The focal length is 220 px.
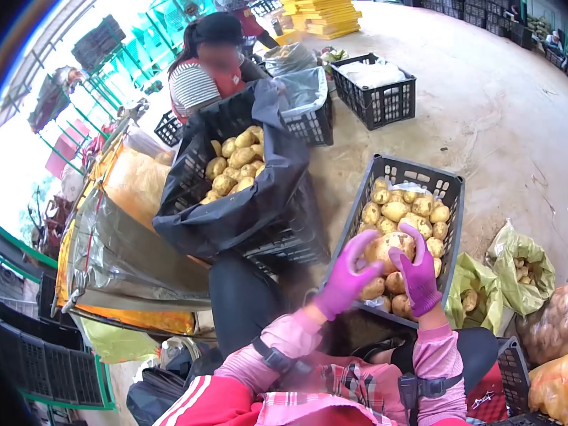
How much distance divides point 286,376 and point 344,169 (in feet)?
3.015

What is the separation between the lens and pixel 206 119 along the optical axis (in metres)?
0.723

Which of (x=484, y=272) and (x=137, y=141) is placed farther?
(x=137, y=141)

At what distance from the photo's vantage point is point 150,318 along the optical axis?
713 millimetres

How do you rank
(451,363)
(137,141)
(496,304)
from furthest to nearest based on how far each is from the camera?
(137,141) → (496,304) → (451,363)

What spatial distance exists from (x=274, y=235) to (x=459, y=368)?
1.805 feet

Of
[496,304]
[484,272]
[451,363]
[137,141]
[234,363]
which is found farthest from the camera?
[137,141]

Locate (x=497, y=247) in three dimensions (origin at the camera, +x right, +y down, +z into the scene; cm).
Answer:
(80.6, 11.2, 51.8)

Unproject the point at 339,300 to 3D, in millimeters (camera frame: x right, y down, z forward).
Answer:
(92, 147, 337)

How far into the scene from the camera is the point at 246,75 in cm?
101.4

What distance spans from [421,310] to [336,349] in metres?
0.550

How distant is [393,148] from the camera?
97.5 centimetres

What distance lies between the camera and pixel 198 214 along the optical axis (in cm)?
43.2

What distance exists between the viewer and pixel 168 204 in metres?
0.542

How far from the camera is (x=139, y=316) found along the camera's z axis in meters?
0.668

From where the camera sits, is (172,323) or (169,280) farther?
(172,323)

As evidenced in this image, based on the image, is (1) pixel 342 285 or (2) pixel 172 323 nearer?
(1) pixel 342 285

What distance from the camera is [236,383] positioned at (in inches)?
10.39

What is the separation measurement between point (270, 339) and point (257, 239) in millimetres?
330

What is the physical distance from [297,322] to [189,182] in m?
0.526

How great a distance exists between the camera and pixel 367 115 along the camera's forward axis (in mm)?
1030

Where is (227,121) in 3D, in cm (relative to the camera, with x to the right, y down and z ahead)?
(-21.5, -33.9, 73.8)

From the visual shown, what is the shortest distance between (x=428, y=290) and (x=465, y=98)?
5.003ft
